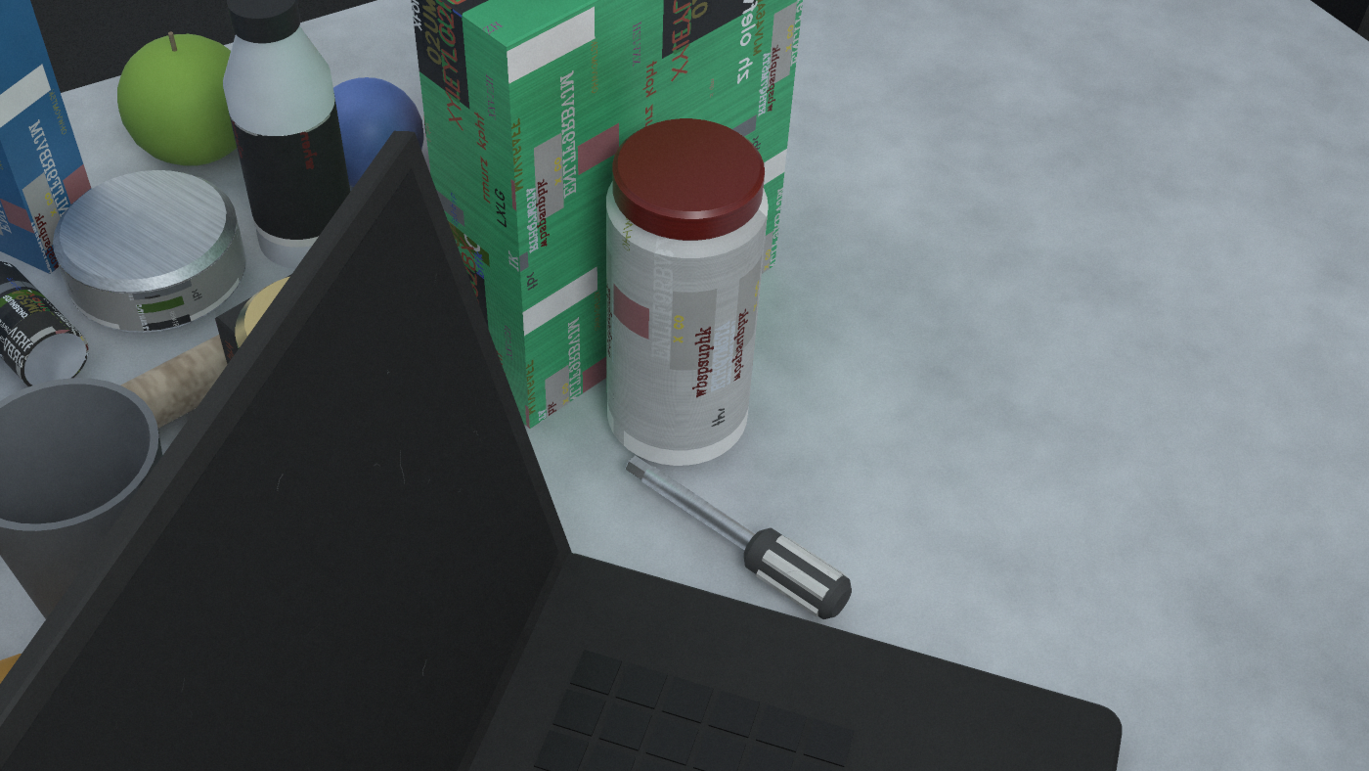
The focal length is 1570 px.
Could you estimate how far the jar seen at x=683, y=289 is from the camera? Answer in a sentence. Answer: The scene depth at the jar seen at x=683, y=289 is 61.8 cm.
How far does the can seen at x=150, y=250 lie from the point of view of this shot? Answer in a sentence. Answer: Relative to the camera, the can seen at x=150, y=250 sits at a depth of 73.8 cm.
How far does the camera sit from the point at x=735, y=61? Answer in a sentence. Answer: From the lens, the point at x=735, y=61 is about 66.8 cm away.
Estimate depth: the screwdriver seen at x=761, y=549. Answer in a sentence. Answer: Along the camera's viewing axis, the screwdriver seen at x=761, y=549 is 65.5 cm out.
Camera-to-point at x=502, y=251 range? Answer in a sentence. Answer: By my estimate, the point at x=502, y=251 is 64.7 cm from the camera.
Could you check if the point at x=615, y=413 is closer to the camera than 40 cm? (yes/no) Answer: no
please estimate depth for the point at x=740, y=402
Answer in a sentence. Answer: The point at x=740, y=402 is at a depth of 69.1 cm.
